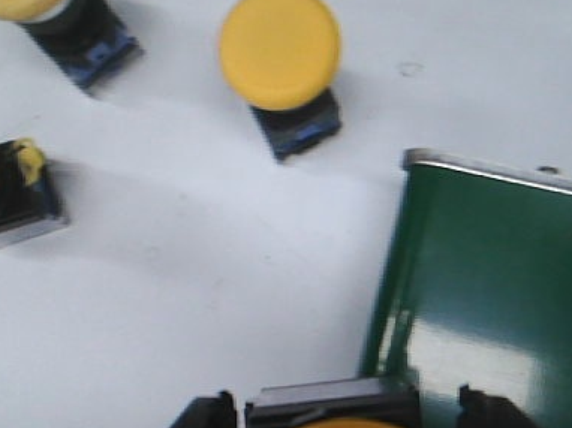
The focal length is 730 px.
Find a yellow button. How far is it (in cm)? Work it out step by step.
Position in the image: (280, 33)
Opposite edges: (219, 47), (339, 47)
Span in the image = 339 - 219 = 120 px
Actual span ≈ 3.7 cm
Distance = focal length × actual span / span in the image = 730 × 3.7 / 120 = 22.5 cm
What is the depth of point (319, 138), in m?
0.29
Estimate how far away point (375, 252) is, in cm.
29.6
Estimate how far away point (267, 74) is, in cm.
22.5
